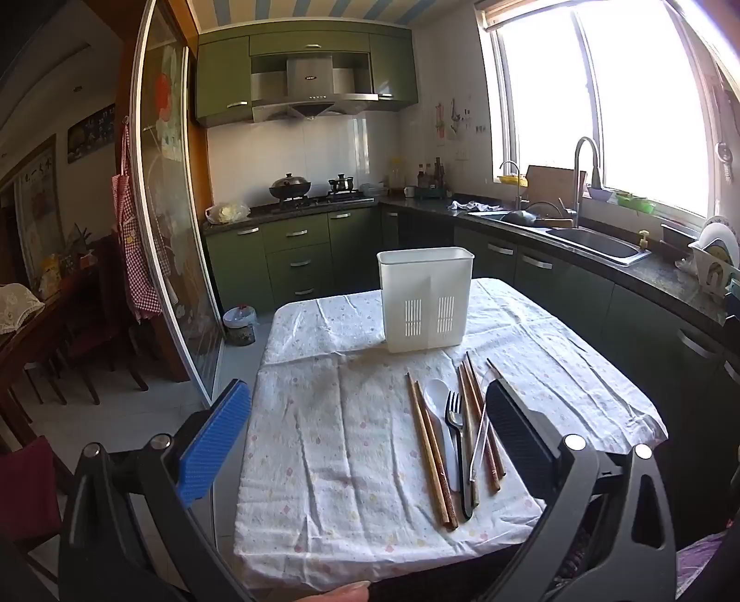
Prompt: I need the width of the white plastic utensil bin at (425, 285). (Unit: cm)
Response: 13.7 centimetres.

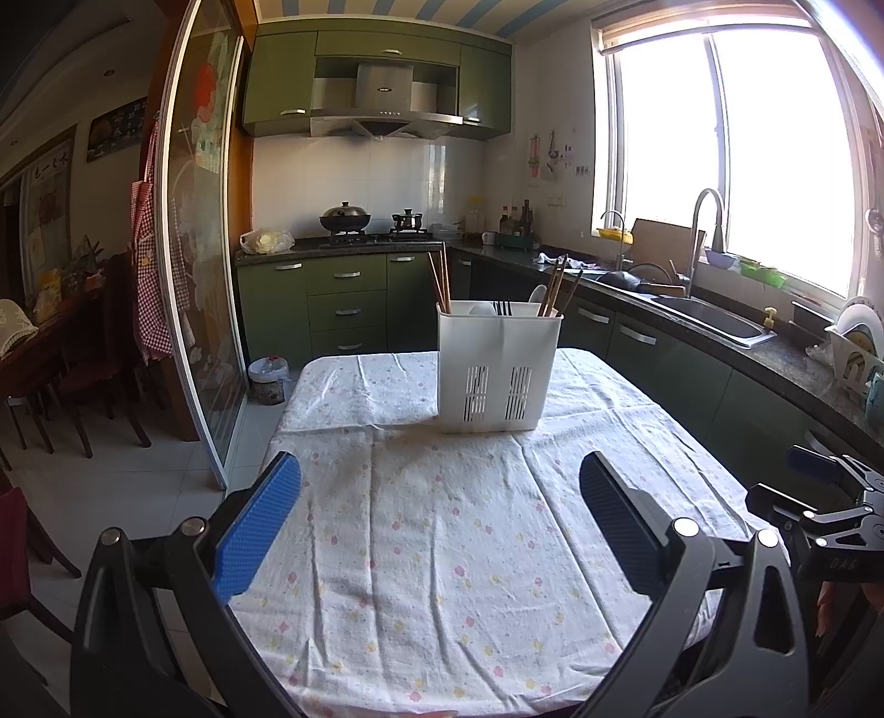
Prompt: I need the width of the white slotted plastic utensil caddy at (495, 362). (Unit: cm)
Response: 13.5 centimetres.

